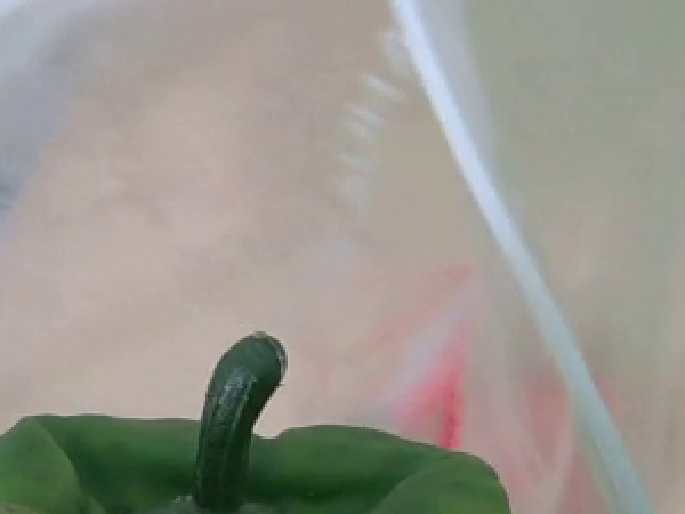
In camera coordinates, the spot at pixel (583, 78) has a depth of 17 inches.
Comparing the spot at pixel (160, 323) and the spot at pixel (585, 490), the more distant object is the spot at pixel (160, 323).
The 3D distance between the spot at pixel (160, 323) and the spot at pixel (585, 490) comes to 10 inches.
